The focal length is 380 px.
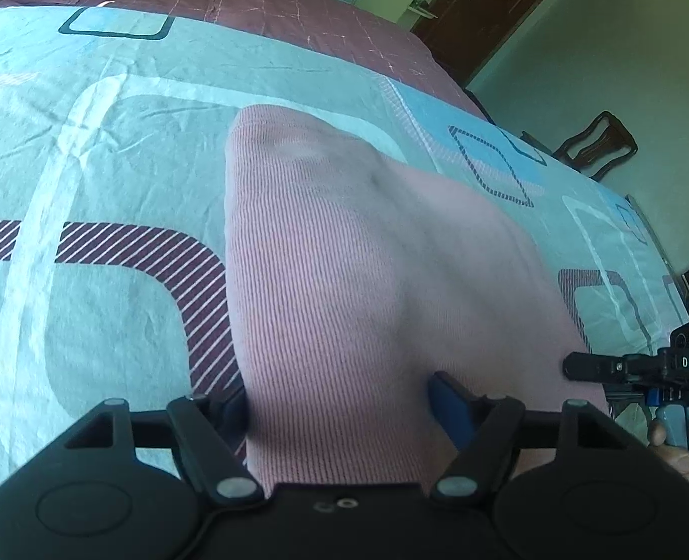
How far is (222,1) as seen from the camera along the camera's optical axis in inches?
36.59

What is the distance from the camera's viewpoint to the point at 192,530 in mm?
46

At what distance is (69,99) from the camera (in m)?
0.173

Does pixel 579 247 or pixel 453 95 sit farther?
pixel 453 95

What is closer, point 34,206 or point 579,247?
point 34,206

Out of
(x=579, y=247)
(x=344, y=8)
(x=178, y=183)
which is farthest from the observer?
(x=344, y=8)

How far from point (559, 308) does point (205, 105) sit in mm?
298

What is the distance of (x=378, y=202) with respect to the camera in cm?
19.8

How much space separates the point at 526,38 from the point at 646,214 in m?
1.961

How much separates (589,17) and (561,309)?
3.296 metres

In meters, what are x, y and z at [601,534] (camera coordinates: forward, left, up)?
(0.040, -0.042, -0.041)

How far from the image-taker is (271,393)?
12.0 cm

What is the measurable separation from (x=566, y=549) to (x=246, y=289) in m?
0.131

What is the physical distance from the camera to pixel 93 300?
133mm

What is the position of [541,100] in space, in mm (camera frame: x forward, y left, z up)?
(2507, -1601, 1484)

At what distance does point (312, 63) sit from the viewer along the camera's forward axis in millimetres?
332

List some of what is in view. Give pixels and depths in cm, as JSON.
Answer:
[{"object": "wooden chair", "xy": [593, 144], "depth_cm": 206.4}, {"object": "pink ribbed knit garment", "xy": [357, 272], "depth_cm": 15.4}, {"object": "patterned bedsheet", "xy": [81, 177], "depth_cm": 15.5}, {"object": "bed", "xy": [306, 5], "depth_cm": 115.9}]

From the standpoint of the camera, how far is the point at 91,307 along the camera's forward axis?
13.1 cm
